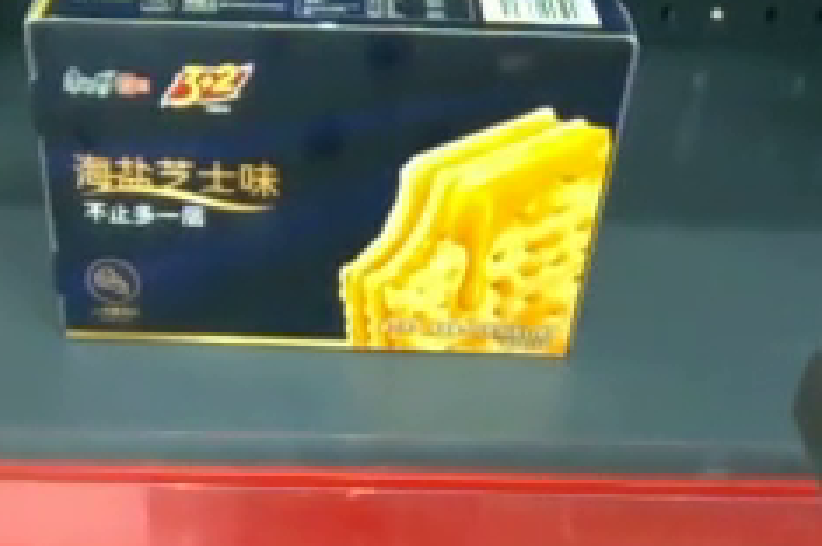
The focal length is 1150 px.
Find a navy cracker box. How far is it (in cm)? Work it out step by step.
Position in the image: (327, 148)
Opposite edges: (42, 154), (608, 175)
Size in pixels = √((608 - 42)² + (175 - 154)²) = 566 px
Actual size ≈ 15.2 cm
Distance = focal length · actual size / size in pixels = 1150 · 15.2 / 566 = 30.9 cm
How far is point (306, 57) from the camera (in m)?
0.288
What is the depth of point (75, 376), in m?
0.335
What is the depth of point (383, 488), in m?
0.308
